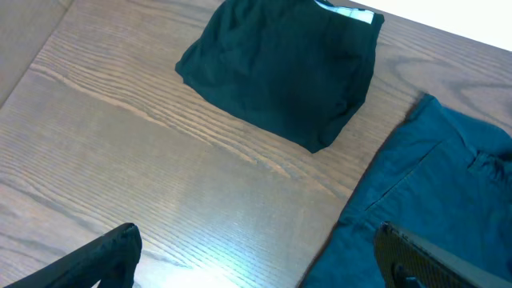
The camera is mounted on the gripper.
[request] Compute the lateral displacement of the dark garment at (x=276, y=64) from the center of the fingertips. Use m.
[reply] Right by 0.030 m
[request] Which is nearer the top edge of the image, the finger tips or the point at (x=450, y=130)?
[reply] The point at (x=450, y=130)
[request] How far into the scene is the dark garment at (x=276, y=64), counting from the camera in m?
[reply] 0.423 m
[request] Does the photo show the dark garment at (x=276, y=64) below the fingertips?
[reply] No
